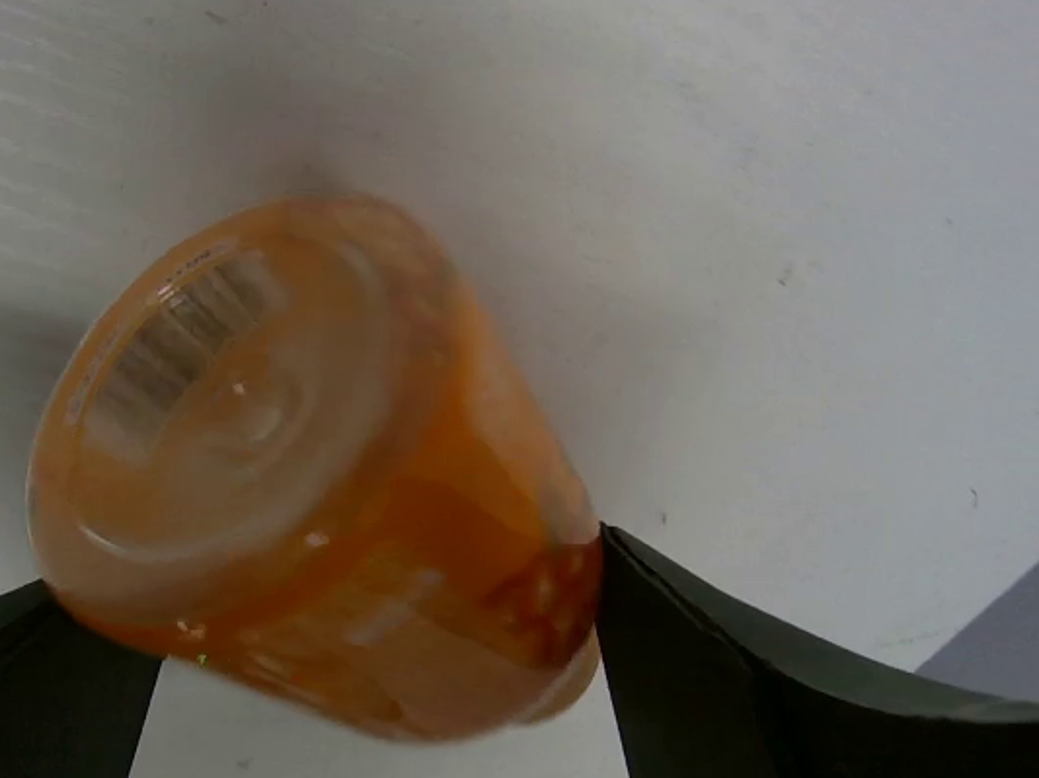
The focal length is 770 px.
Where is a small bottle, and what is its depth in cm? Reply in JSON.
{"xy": [305, 486], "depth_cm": 9.1}
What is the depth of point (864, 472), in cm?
19.8
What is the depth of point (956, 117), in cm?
14.2
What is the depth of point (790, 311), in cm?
16.2
